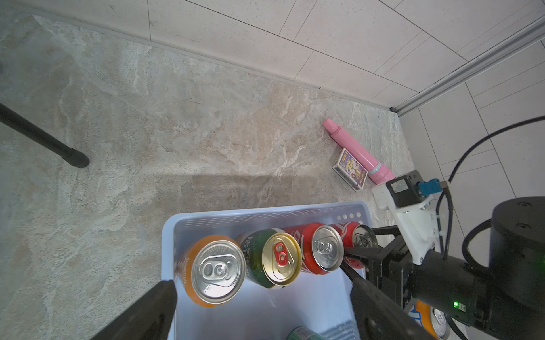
Tell me the distance from the viewpoint to the small printed card box at (x=349, y=170).
a: 832 mm
b: 446 mm
c: 1549 mm
d: 2886 mm
=> b
Determine the axial distance between the fingertips and the pink tube at (x=353, y=146).
a: 1695 mm
b: 377 mm
c: 799 mm
d: 3593 mm
=> b
How much lateral travel brings the tool tip in line with the small printed card box at (x=349, y=170)?
a: 200 mm to the left
b: 200 mm to the right
=> b
